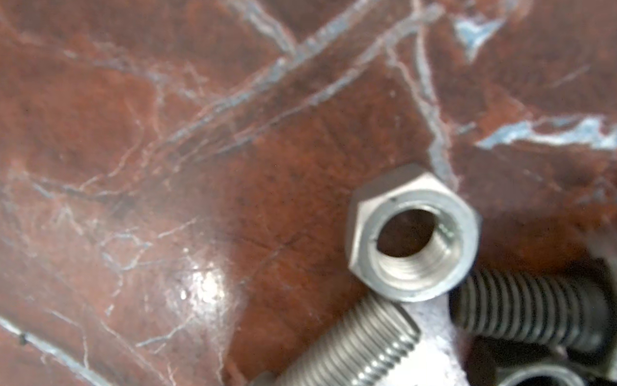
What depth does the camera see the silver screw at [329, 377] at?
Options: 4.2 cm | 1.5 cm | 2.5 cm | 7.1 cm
7.1 cm
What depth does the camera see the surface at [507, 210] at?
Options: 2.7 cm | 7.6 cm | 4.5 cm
7.6 cm
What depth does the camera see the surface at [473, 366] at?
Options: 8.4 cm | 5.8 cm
8.4 cm
